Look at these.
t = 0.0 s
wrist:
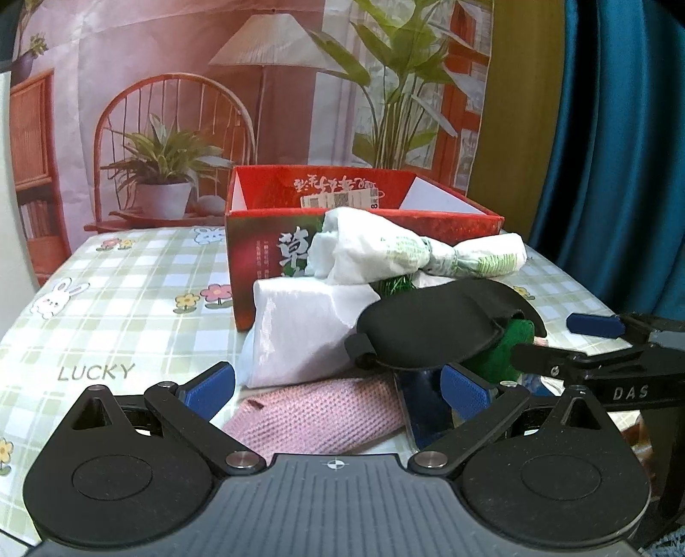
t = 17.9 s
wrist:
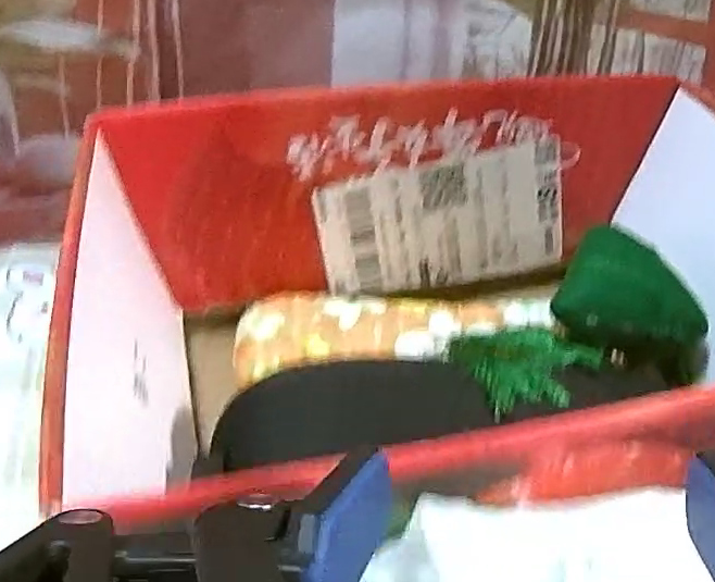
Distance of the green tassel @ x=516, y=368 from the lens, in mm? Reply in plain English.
The image puts the green tassel @ x=516, y=368 at a depth of 290 millimetres.
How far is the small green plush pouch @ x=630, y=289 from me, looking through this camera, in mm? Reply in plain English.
The image puts the small green plush pouch @ x=630, y=289 at a depth of 323 millimetres.
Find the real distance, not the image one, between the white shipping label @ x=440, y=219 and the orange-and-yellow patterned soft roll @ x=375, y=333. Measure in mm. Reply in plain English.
A straight line from the white shipping label @ x=440, y=219 to the orange-and-yellow patterned soft roll @ x=375, y=333 would be 70 millimetres long.
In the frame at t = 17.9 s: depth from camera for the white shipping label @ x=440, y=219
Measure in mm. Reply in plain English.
The camera depth at the white shipping label @ x=440, y=219 is 400 millimetres.
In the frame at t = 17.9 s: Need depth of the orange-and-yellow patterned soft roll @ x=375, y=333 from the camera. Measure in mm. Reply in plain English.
The camera's distance to the orange-and-yellow patterned soft roll @ x=375, y=333 comes out to 373 millimetres.
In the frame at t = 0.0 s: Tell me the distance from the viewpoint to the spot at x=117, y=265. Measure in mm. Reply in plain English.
The camera's distance to the spot at x=117, y=265 comes out to 394 millimetres.
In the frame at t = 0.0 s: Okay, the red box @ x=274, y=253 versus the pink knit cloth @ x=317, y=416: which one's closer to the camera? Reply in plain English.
From the camera's viewpoint, the closer of the red box @ x=274, y=253 and the pink knit cloth @ x=317, y=416 is the pink knit cloth.
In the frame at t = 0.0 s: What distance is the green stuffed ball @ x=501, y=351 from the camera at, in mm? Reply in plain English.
The camera is separated from the green stuffed ball @ x=501, y=351 by 196 millimetres.
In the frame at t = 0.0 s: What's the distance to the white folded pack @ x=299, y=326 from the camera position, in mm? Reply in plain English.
The white folded pack @ x=299, y=326 has a depth from the camera of 213 millimetres.
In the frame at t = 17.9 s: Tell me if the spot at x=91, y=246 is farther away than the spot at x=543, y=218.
no
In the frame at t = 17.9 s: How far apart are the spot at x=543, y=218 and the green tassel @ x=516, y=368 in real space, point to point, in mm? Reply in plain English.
The straight-line distance between the spot at x=543, y=218 and the green tassel @ x=516, y=368 is 145 millimetres.
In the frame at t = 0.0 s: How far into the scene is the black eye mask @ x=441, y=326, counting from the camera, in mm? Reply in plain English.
The camera sees the black eye mask @ x=441, y=326 at a depth of 215 millimetres.
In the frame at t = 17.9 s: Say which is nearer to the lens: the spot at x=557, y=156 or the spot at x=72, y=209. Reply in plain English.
From the camera's viewpoint, the closer of the spot at x=557, y=156 and the spot at x=72, y=209 is the spot at x=72, y=209.
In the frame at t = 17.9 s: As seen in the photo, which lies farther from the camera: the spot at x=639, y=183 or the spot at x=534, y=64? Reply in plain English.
Out of the spot at x=639, y=183 and the spot at x=534, y=64, the one further from the camera is the spot at x=534, y=64.
